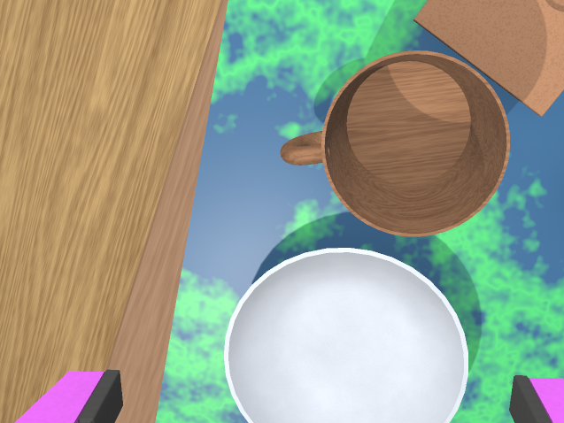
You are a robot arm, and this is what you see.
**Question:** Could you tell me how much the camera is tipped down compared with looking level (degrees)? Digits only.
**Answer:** 73

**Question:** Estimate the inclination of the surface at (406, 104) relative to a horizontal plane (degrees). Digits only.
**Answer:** 0

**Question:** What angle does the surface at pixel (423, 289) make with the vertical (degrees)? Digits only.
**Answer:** 37

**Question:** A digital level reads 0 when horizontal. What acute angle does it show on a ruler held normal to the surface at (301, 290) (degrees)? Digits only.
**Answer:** 59

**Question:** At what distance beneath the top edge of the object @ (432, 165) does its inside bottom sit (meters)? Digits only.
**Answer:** 0.096

